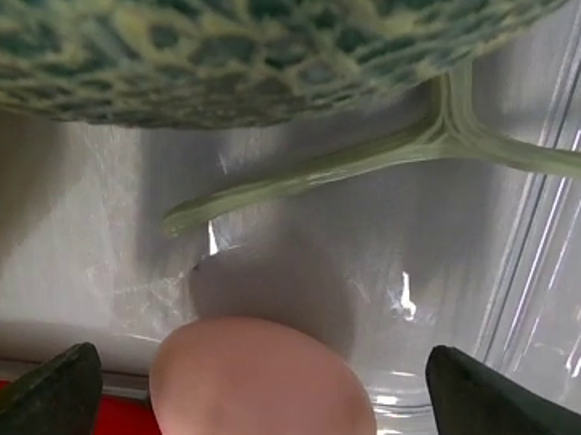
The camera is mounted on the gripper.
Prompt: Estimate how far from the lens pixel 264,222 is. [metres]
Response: 0.160m

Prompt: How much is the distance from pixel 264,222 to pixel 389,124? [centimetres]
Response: 3.9cm

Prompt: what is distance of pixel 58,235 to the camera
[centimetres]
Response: 16.4cm

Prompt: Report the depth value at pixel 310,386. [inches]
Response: 5.7in

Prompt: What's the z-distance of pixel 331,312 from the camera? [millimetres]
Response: 170mm

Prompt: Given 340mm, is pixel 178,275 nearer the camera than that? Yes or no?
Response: yes

